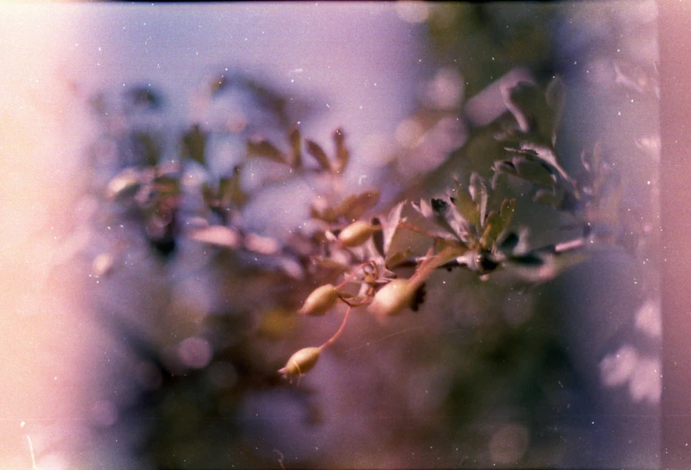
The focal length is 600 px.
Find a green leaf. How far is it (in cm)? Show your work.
Position in the image: (555, 103)
Opposite edges: (554, 145), (557, 76)
Size in the image = sqrt((557 - 554)**2 + (145 - 76)**2) = 69 px
True size ~ 1.4 cm
Depth = focal length * true size / size in the image = 600 * 1.4 / 69 = 12.2 cm
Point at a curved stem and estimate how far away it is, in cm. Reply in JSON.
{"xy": [338, 332], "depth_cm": 11.5}
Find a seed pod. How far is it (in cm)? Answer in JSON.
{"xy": [301, 362], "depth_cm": 10.8}
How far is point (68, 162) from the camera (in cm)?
12.7
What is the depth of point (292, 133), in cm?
12.3
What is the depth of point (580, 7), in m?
0.126
